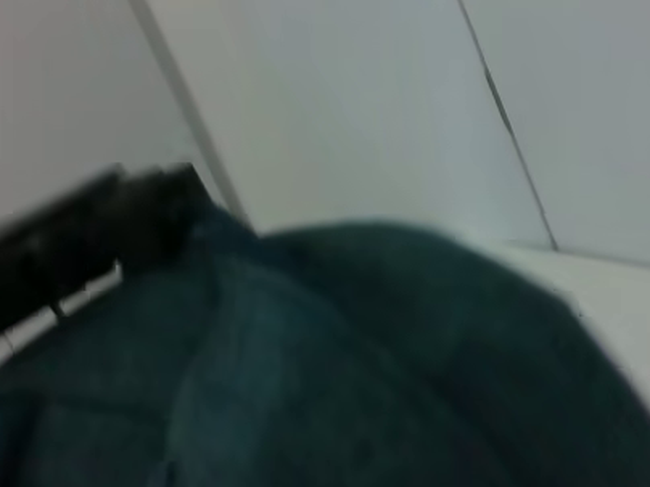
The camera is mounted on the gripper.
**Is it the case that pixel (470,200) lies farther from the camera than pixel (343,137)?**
Nope

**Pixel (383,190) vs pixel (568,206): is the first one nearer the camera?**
Nope

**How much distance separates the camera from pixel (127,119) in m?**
Approximately 1.348 meters

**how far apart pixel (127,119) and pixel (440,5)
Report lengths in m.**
Approximately 0.772 meters

